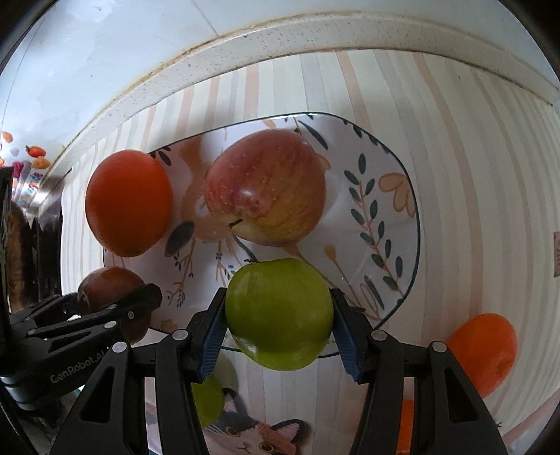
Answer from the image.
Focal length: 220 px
pixel (194,277) distance to camera (centimetres) = 16.3
pixel (357,276) distance to camera (centimetres) = 12.7
pixel (223,234) distance to camera (centimetres) = 15.9
pixel (445,133) distance to camera (centimetres) = 12.4
pixel (153,171) distance to camera (centimetres) = 13.2
pixel (328,70) distance to camera (centimetres) = 15.5
depth to pixel (383,88) (centimetres) = 14.0
